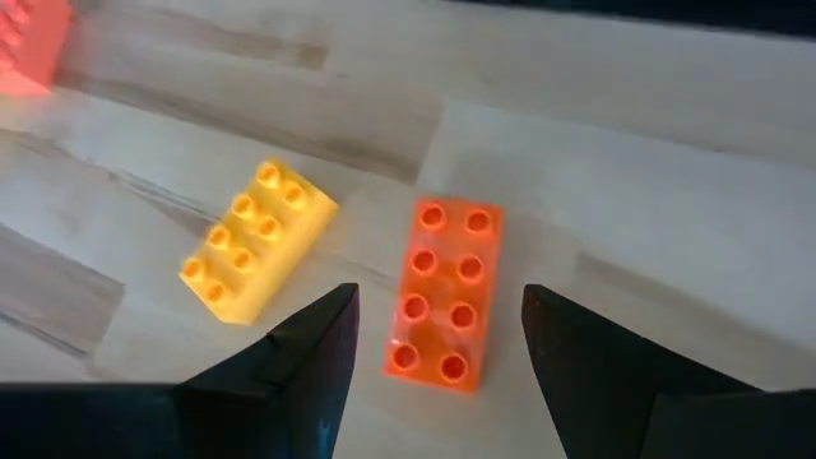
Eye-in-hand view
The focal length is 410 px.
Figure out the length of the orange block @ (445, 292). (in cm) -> 6.3 cm.
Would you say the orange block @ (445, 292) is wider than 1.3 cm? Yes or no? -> Yes.
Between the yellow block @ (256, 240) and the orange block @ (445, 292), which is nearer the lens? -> The orange block.
